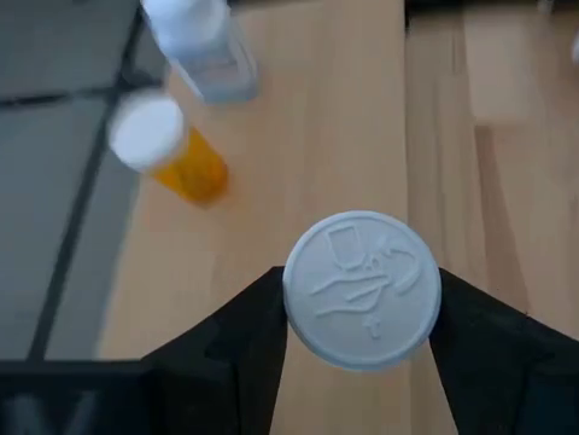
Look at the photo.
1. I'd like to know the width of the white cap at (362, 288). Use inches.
From the image, the width of the white cap at (362, 288) is estimated at 1.4 inches.
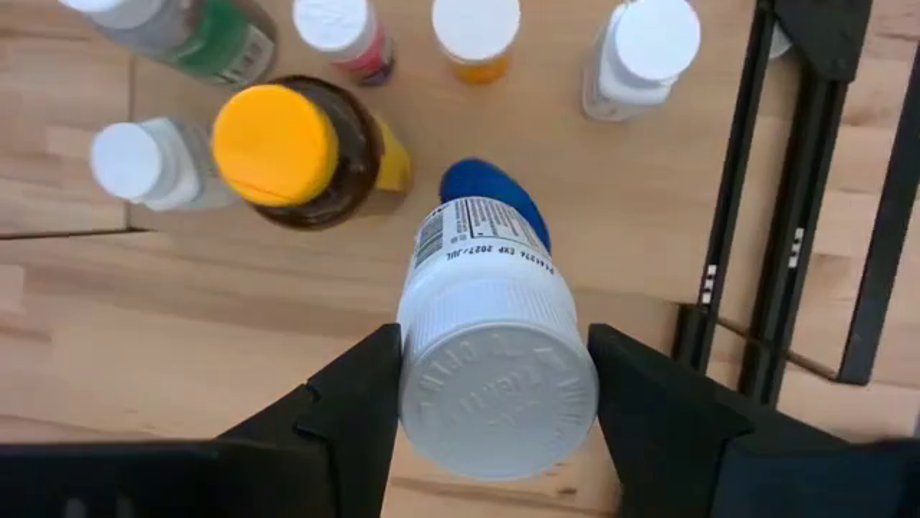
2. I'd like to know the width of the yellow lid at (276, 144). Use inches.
From the image, the width of the yellow lid at (276, 144) is estimated at 1.9 inches.
